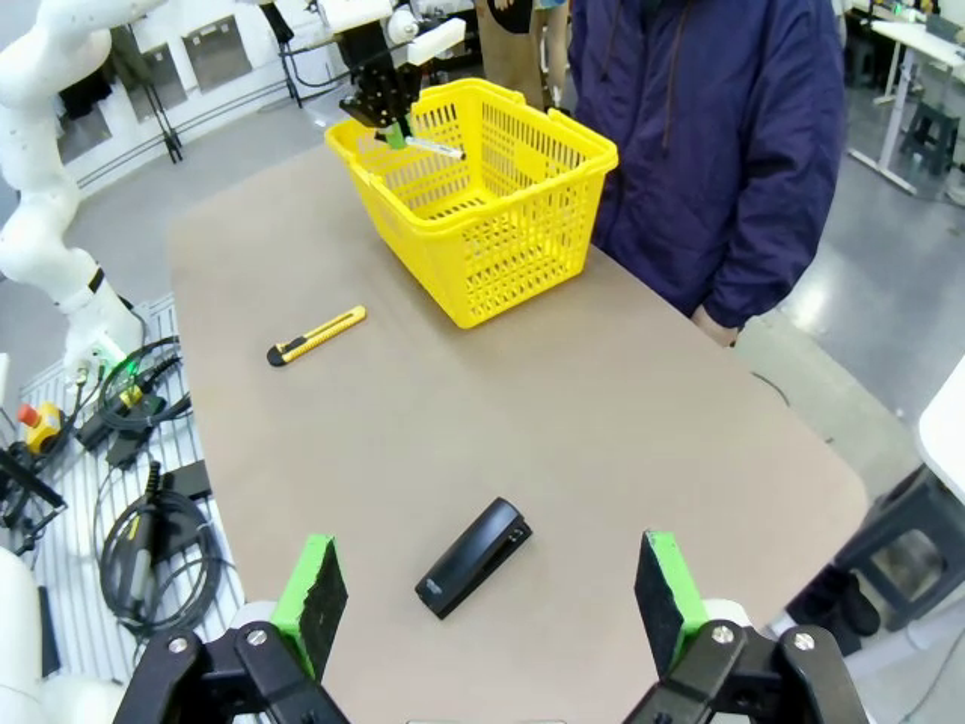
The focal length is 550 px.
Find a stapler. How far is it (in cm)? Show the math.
Position in the image: (475, 557)
Edge pixels: (425, 605), (519, 511)
Size in the image = sqrt((519 - 425)^2 + (605 - 511)^2) = 133 px
Physical size ≈ 11.5 cm
Distance from the camera = focal length * physical size / size in the image = 550 * 11.5 / 133 = 47.6 cm
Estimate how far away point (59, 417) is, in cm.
82.0
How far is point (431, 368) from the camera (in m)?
0.645
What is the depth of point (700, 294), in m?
0.797
